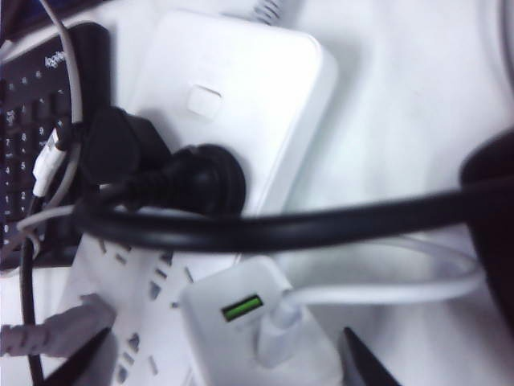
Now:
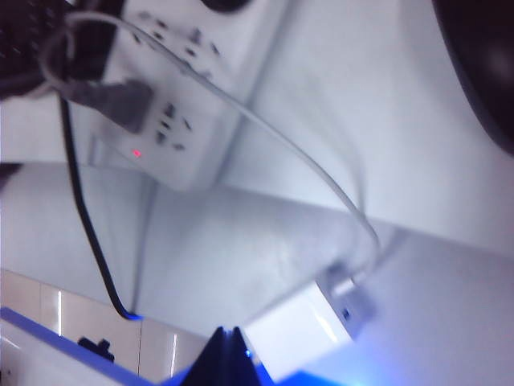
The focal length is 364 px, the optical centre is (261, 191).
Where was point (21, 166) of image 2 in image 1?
hidden
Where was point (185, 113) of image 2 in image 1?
[153, 347]
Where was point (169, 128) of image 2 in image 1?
[131, 363]
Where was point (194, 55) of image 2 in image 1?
[165, 277]
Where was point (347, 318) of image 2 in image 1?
out of view
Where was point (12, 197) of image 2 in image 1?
out of view
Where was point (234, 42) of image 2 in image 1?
[209, 267]
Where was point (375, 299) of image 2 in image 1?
out of view
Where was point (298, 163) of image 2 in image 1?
out of view
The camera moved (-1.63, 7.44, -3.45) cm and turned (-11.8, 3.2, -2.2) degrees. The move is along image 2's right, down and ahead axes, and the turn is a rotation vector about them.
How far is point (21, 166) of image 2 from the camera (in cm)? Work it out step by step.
Same point in image 1: hidden, so can't triangulate
Estimated depth ~ 41.0 cm
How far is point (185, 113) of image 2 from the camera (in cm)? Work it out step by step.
Same point in image 1: (153, 347)
Lens distortion: small
Corrected for the turn = (153, 347) rotated by (11.8, -3.2, 2.2) degrees = (134, 262)
Parallax in y = 262 - 113 = 149 px
Pixels from centre = 262 - 191 = 71 px
Depth = (focal length * move down - pixels from centre * move ahead) / parallax = (364 * 7.44 - 71 * (-3.45)) / 149 = (2708.16 - (-244.95)) / 149 = 2953.11 / 149 = 19.8 cm
